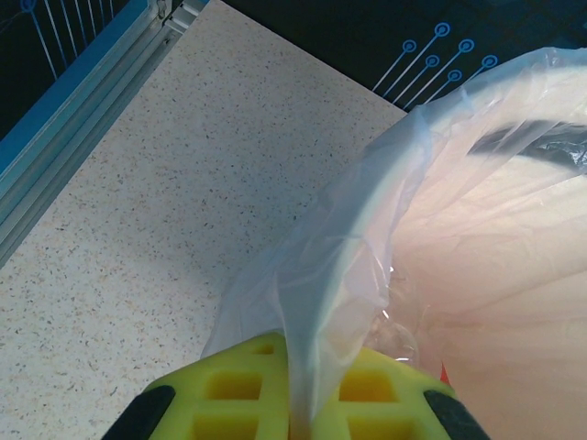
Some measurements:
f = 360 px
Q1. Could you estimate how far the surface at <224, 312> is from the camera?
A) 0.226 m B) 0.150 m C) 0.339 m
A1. C) 0.339 m

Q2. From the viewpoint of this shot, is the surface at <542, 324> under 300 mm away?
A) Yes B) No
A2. A) Yes

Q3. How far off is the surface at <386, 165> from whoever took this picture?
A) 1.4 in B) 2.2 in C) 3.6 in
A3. C) 3.6 in

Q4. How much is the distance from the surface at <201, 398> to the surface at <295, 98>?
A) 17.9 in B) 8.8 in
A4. A) 17.9 in

